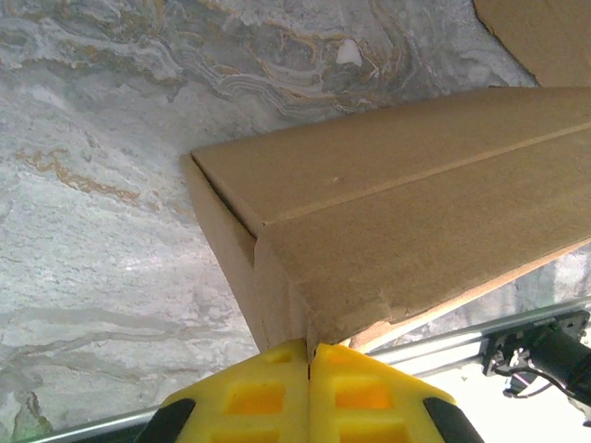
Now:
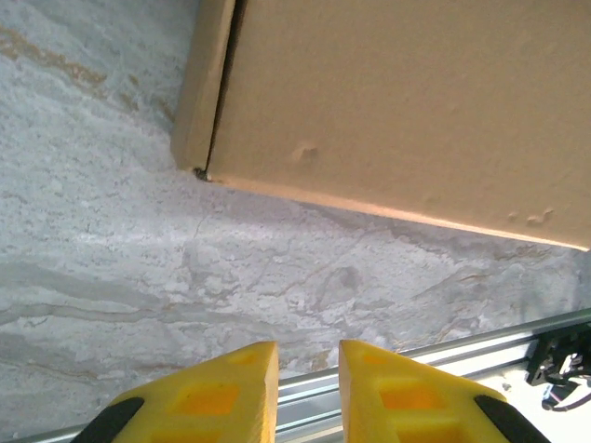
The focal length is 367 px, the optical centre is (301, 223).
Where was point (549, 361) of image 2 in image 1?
[499, 356]
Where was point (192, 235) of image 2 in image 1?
[197, 282]
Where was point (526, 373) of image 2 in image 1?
[481, 366]
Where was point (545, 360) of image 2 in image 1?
[495, 355]
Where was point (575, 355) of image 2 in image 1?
[521, 349]
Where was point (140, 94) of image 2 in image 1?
[160, 200]
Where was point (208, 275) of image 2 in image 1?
[211, 307]
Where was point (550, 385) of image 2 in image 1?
[506, 377]
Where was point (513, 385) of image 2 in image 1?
[469, 377]
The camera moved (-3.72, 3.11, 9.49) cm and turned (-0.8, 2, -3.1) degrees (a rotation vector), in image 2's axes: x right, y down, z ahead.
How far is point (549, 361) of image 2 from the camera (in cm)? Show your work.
In image 1: (499, 356)
Lens distortion: small
Corrected for the turn = (499, 356) rotated by (0.8, -2, 3.1) degrees = (475, 358)
Parallax in x = 475 - 549 = -74 px
Pixels from centre = 475 - 301 = 174 px
Depth = (focal length · move right - pixels from centre · move ahead) / parallax = (367 · (-3.72) - 174 · 9.49) / (-74) = (-1365.24 - 1651.26) / (-74) = -3016.5 / (-74) = 40.8 cm
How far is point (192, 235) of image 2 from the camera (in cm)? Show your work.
In image 1: (197, 282)
Lens distortion: small
Corrected for the turn = (197, 282) rotated by (0.8, -2, 3.1) degrees = (180, 271)
Parallax in y = 271 - 235 = 36 px
Pixels from centre = 271 - 223 = 48 px
Depth = (focal length · move down - pixels from centre · move ahead) / parallax = (367 · 3.11 - 48 · 9.49) / 36 = (1141.37 - 455.52) / 36 = 685.85 / 36 = 19.1 cm
